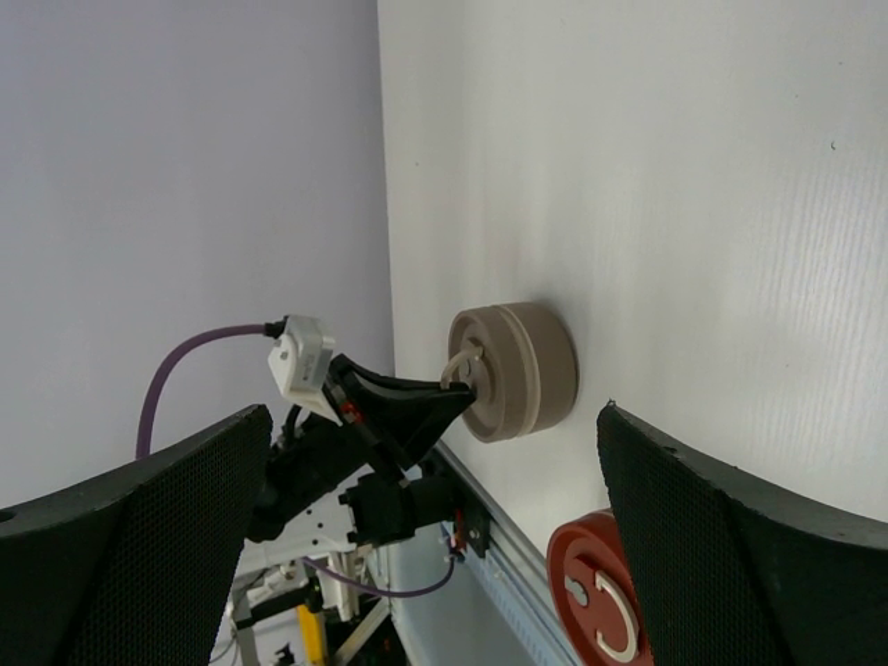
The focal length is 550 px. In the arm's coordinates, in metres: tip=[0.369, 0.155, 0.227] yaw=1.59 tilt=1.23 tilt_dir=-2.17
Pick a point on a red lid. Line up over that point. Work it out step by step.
Red lid: pixel (590, 582)
Going straight down, the gripper lands at: (885, 330)
Offset right in the image ≈ -0.105 m
Offset up in the image ≈ -0.197 m
Image right, in the arm's axes = (cos(yaw), sin(yaw)) = (cos(1.59), sin(1.59)) = (-0.019, 1.000)
Image up, in the arm's axes = (-sin(yaw), cos(yaw)) = (-1.000, -0.019)
Move = offset right * image right + offset up * image up = -0.105 * (-0.019, 1.000) + (-0.197) * (-1.000, -0.019) = (0.199, -0.101) m
New position = tip + move = (0.369, 0.155) + (0.199, -0.101) = (0.568, 0.054) m
Distance to move = sqrt(0.199^2 + (-0.101)^2) = 0.223 m
Lined up before the move (within 0.02 m)? 0.223 >= 0.02, so no
